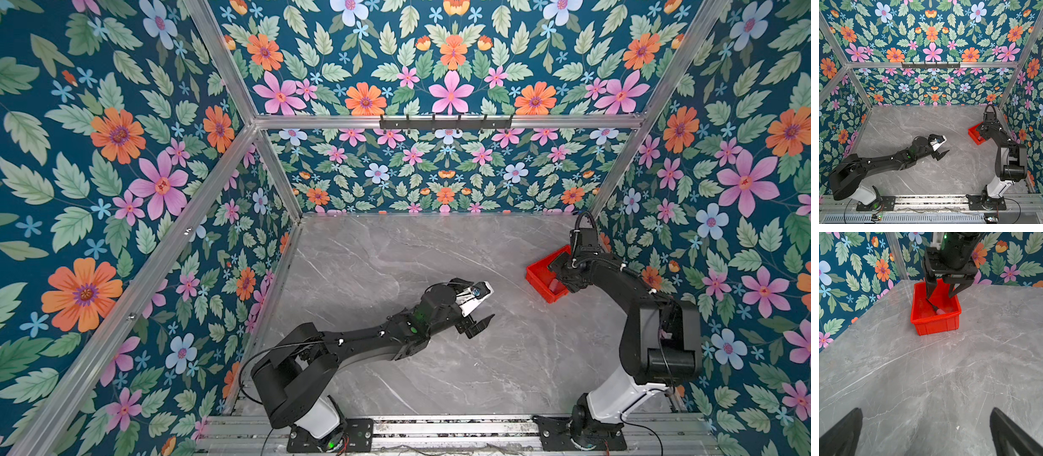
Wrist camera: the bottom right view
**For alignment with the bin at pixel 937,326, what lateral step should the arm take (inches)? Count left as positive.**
-0.8

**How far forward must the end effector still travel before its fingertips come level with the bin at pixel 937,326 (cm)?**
26.7

